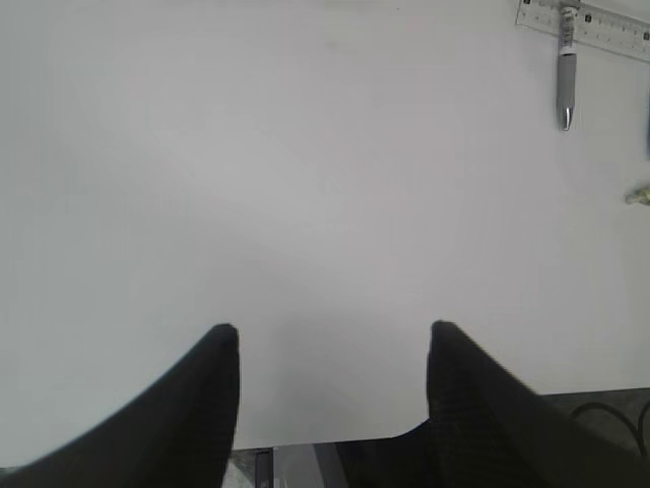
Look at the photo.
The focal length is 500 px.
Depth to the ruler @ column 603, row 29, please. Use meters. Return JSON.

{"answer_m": 0.379}

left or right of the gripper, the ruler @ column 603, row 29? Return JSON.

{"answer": "right"}

